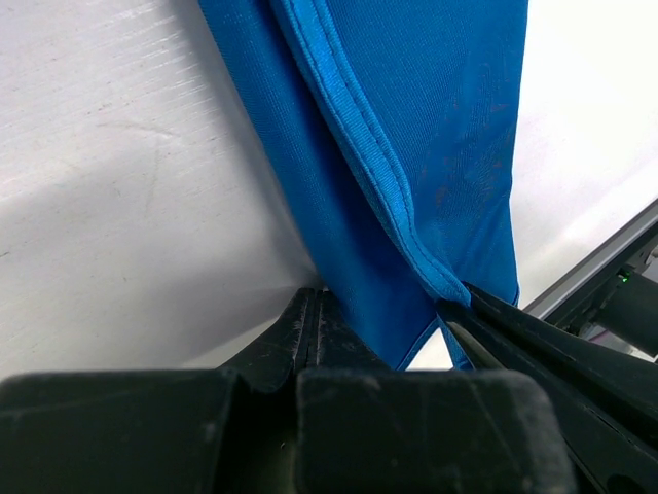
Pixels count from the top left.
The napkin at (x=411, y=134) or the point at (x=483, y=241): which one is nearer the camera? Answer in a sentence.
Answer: Comparing the napkin at (x=411, y=134) with the point at (x=483, y=241), the nearer to the camera is the napkin at (x=411, y=134).
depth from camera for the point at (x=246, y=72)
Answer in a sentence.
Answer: The camera's distance to the point at (x=246, y=72) comes out to 9.2 centimeters.
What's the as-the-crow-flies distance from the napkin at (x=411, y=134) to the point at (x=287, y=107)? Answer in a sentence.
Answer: distance from the napkin at (x=411, y=134) to the point at (x=287, y=107) is roughly 5.0 centimeters
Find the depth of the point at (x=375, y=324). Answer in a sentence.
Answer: By my estimate, the point at (x=375, y=324) is 16.7 centimeters from the camera.
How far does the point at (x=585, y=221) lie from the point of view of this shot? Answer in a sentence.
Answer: By my estimate, the point at (x=585, y=221) is 28.0 centimeters from the camera.
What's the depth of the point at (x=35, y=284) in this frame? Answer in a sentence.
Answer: The estimated depth of the point at (x=35, y=284) from the camera is 9.1 centimeters.
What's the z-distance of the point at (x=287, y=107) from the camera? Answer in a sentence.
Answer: From the lens, the point at (x=287, y=107) is about 10.0 centimeters away.
